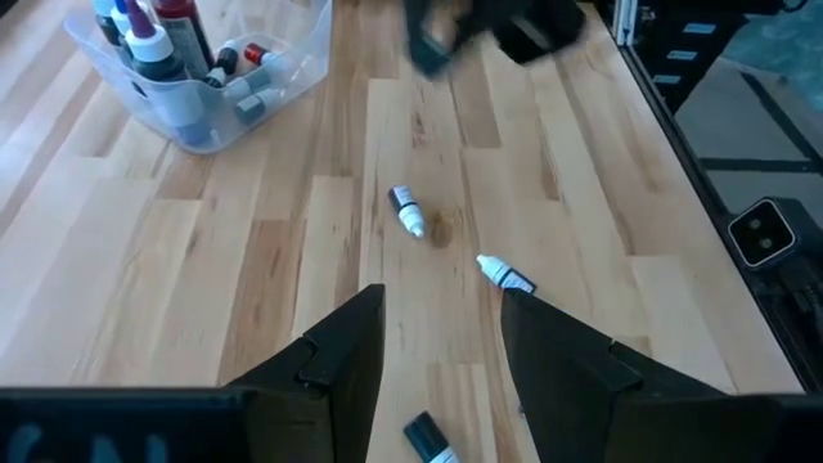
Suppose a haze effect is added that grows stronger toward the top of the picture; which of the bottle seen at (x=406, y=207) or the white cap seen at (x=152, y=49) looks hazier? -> the white cap
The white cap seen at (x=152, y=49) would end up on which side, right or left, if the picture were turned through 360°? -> left
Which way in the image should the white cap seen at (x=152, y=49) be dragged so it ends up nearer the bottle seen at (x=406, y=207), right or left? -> right
